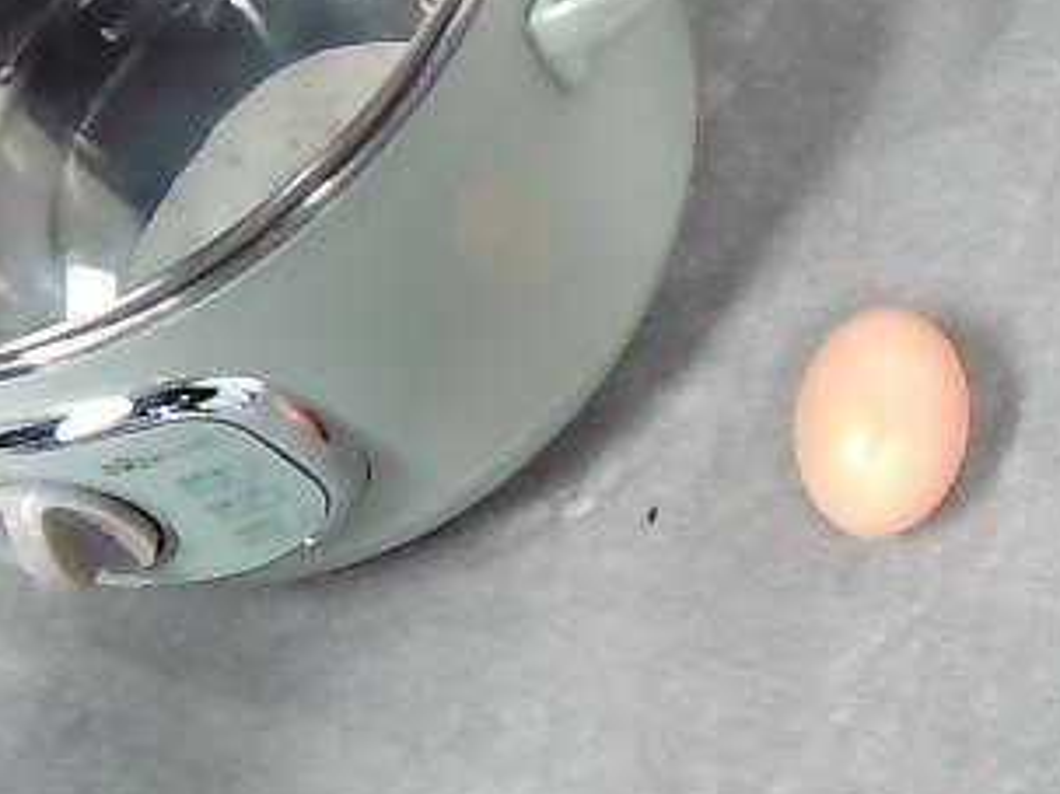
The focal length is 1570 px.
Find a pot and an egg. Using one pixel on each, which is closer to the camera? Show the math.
Pot: at (176, 169), depth ≈ 45.8 cm
Egg: at (883, 400), depth ≈ 37.0 cm
Depths: 37.0 < 45.8
Closer: egg
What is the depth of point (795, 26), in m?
0.454
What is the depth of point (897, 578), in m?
0.390
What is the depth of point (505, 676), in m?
0.410
